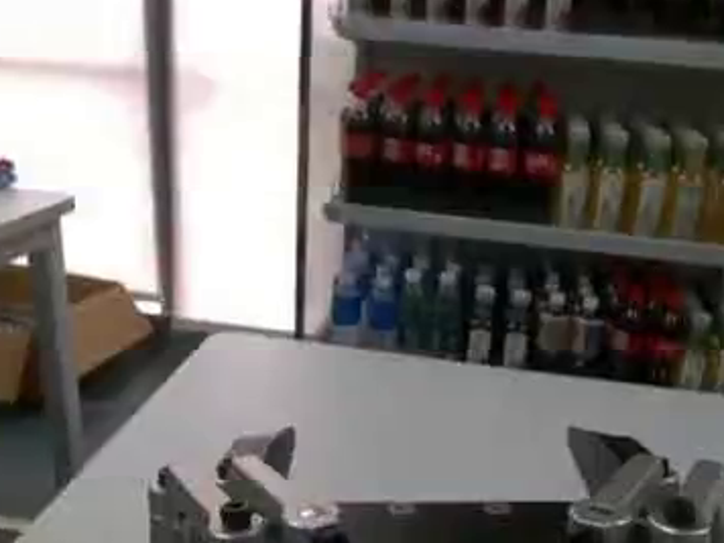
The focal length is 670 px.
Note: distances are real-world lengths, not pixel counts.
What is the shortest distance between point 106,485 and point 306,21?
94.7 centimetres

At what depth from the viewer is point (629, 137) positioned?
1.287 m

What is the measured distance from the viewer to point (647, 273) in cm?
141.2

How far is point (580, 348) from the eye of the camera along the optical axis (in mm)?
1357

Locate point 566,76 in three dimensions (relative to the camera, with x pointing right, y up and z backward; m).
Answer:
(0.474, 0.451, -1.533)

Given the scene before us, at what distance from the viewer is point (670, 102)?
1.520 m

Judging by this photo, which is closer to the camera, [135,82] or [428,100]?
[428,100]

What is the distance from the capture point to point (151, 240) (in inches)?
88.75

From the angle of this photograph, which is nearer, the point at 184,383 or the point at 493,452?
the point at 493,452

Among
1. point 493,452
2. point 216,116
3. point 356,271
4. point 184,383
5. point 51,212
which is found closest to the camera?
point 493,452

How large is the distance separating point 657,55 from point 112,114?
1.636 metres

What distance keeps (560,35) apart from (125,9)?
1392 mm

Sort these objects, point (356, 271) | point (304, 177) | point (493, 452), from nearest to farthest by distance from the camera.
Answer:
point (493, 452) < point (304, 177) < point (356, 271)

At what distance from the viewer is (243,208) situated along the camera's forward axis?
2.153 m

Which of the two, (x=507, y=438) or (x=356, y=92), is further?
(x=356, y=92)

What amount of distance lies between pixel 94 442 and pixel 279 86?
3.682 feet

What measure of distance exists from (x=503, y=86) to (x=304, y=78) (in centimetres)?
48.3

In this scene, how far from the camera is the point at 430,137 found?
1308mm

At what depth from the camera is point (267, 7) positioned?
1.937 m

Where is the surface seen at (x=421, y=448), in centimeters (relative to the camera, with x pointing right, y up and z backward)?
(4.4, -12.8, -48.1)

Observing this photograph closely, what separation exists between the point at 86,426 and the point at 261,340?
146.2 cm

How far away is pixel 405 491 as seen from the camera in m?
0.437

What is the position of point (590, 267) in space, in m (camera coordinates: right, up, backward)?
(0.522, 0.009, -1.503)
